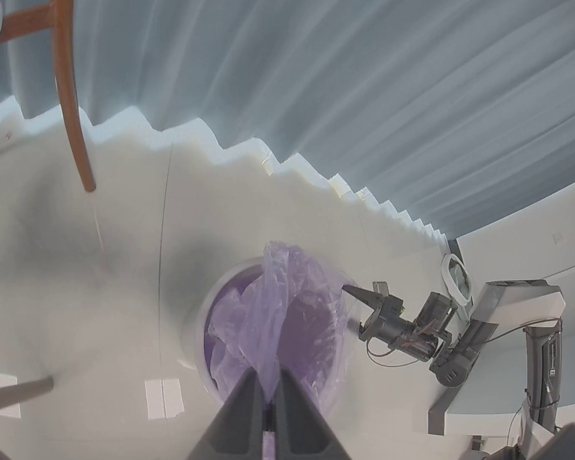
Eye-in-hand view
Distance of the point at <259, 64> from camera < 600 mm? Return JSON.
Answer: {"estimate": true}
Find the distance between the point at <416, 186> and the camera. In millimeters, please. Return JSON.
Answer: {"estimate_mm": 1032}
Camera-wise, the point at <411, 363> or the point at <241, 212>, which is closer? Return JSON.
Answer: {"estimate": "point at <241, 212>"}
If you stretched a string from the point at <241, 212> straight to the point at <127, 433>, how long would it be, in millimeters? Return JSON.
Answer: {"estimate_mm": 591}
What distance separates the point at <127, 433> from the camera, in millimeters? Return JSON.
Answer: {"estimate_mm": 235}
